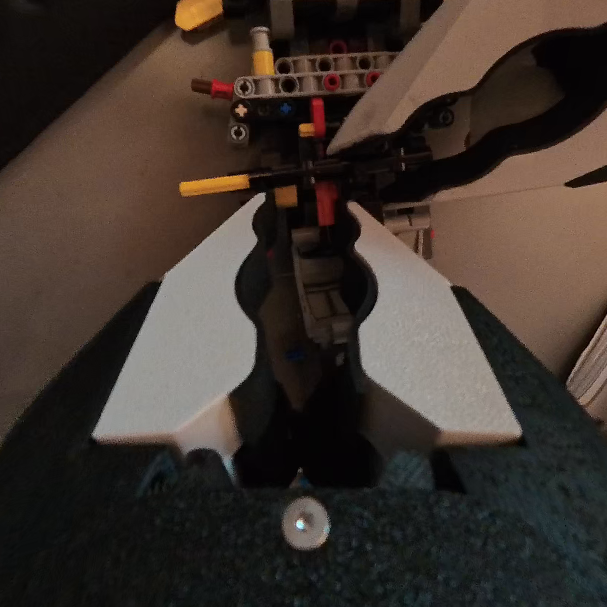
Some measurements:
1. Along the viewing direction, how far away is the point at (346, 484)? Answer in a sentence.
Measured from the camera, the point at (346, 484) is 201 mm away.
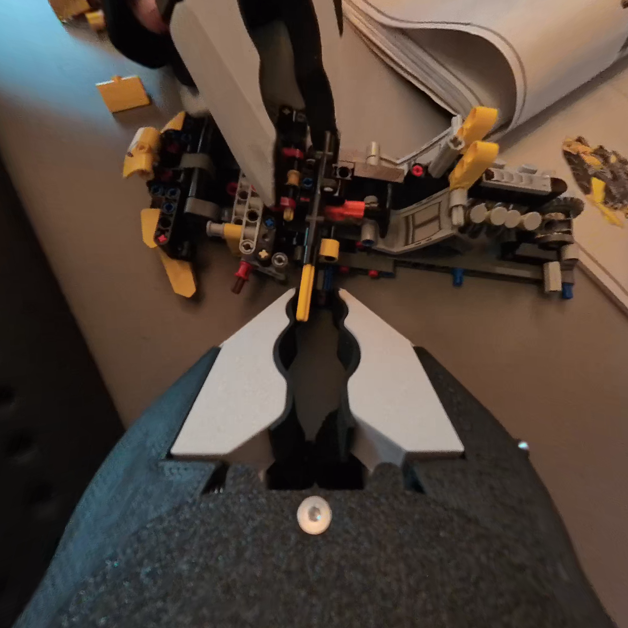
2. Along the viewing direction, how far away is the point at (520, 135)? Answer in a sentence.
Measured from the camera, the point at (520, 135) is 183 mm away.
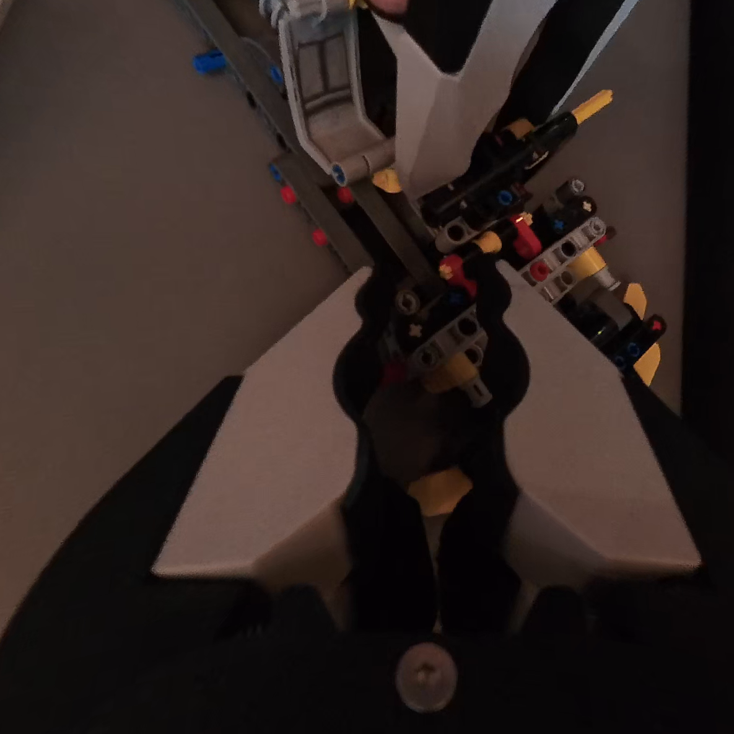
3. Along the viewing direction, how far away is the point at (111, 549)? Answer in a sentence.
Measured from the camera, the point at (111, 549) is 73 mm away.
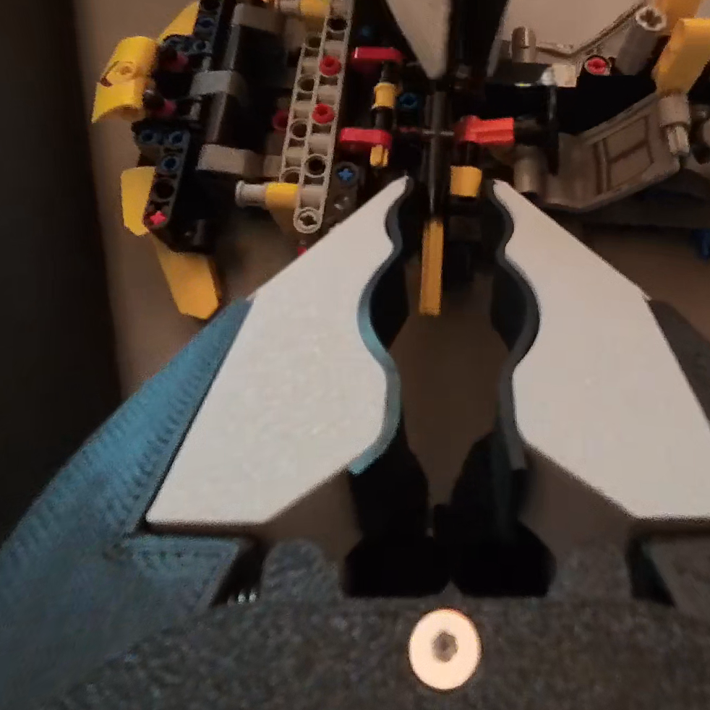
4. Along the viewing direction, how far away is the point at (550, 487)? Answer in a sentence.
Measured from the camera, the point at (550, 487) is 69 mm away.
